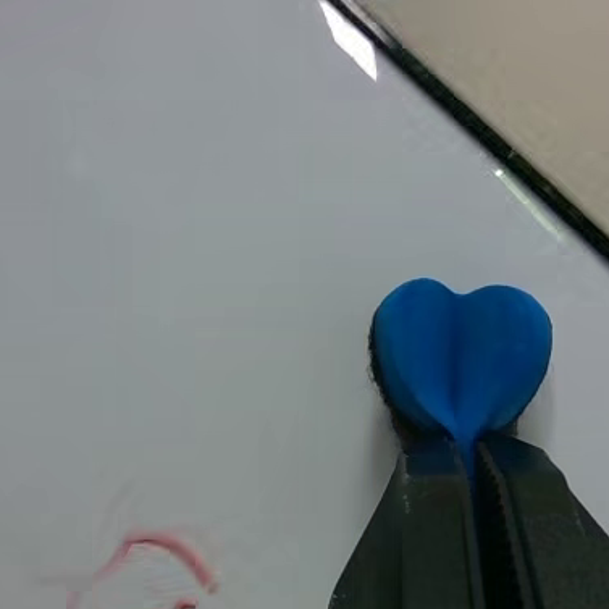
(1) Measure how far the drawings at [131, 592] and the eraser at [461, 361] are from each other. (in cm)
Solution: approximately 7.5 cm
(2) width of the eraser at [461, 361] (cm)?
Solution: approximately 2.8 cm
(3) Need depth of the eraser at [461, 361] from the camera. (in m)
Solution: approximately 0.099 m
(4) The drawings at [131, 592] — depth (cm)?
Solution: approximately 11.7 cm
